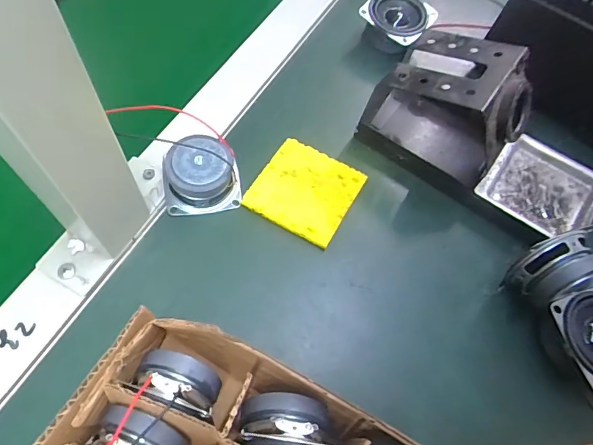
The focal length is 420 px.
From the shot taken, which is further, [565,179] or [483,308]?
[565,179]

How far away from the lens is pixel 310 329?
27.6 centimetres

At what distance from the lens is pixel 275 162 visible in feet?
0.997

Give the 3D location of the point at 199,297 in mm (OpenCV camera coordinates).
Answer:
(-63, 48, 271)

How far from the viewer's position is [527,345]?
26.7 cm

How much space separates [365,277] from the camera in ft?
0.923

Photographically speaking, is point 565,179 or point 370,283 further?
point 565,179

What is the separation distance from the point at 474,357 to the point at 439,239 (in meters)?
0.078

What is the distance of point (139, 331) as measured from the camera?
0.195m

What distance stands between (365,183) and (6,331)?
0.817 ft

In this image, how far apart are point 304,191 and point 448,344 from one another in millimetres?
134

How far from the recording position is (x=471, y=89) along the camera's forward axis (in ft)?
0.862

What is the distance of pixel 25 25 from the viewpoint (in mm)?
136

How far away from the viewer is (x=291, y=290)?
282 mm

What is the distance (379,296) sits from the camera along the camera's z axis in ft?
0.908

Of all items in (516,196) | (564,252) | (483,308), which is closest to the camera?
(564,252)

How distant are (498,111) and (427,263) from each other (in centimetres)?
10.5

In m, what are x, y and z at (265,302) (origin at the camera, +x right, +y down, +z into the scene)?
(-0.021, 0.053, 0.281)

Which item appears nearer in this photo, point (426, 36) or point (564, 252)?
point (564, 252)

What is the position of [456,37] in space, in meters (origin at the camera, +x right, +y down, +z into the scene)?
(0.108, -0.125, 0.296)

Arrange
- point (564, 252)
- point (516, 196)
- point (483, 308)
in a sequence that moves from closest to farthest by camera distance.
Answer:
point (564, 252), point (483, 308), point (516, 196)

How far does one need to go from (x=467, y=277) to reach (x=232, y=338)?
0.173 meters

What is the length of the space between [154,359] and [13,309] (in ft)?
0.370
